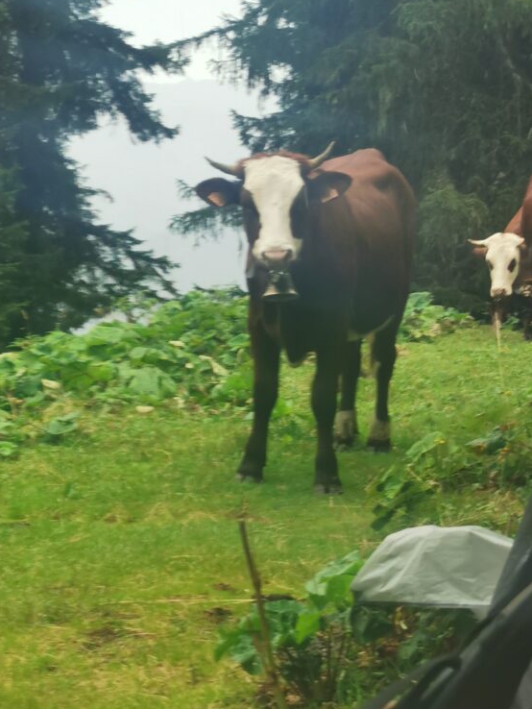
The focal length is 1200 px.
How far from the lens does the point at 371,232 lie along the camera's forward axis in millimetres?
7142

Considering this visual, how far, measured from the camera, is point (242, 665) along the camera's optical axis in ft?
10.1

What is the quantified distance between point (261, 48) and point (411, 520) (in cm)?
1588

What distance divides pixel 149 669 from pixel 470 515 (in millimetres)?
1217

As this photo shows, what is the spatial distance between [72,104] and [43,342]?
10.2 m

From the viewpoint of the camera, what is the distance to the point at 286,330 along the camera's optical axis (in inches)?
240

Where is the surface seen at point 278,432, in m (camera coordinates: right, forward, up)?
(0.08, 7.34, -0.48)

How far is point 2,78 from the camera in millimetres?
17465

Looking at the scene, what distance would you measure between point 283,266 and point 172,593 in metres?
1.95

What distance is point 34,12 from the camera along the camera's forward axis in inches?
714

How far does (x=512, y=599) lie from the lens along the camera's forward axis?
1.31 m

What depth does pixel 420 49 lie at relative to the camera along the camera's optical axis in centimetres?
1734

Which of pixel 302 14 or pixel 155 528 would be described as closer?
pixel 155 528

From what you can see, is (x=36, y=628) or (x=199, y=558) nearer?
(x=36, y=628)

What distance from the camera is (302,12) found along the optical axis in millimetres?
18745

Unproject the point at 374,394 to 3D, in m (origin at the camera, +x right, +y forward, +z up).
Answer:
(0.78, 8.68, -0.29)

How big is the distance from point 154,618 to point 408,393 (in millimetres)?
5030

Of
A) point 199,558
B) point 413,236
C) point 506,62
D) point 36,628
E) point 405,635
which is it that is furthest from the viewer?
point 506,62

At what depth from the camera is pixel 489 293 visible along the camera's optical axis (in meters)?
16.1

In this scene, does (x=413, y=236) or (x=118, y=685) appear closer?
(x=118, y=685)

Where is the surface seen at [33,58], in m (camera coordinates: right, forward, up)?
(-3.68, 18.78, 4.68)

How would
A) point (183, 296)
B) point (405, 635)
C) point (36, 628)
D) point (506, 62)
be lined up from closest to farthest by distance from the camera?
point (405, 635) < point (36, 628) < point (183, 296) < point (506, 62)

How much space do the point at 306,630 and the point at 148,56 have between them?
57.4ft
